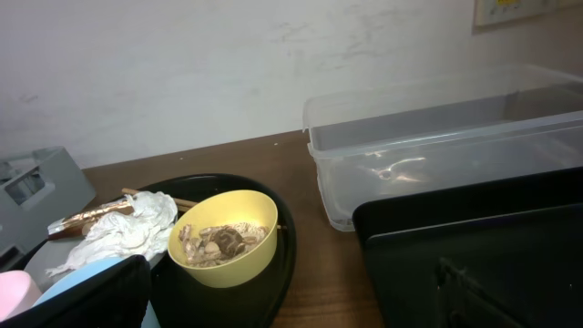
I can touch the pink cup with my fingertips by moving 21 cm to the left, 12 cm down and 9 cm forward.
